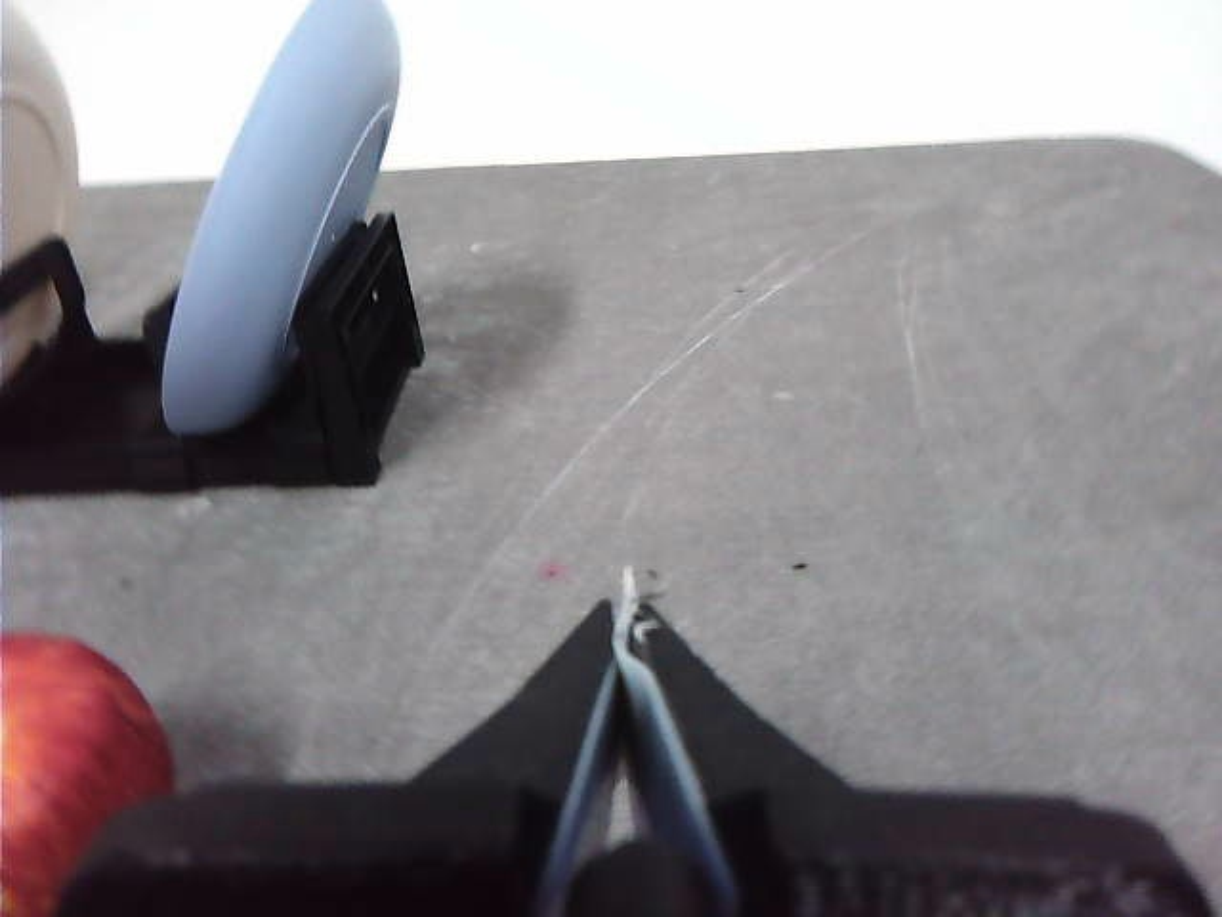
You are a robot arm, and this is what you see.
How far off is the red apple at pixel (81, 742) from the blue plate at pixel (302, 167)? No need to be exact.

181 mm

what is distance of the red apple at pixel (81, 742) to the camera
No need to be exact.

193 mm

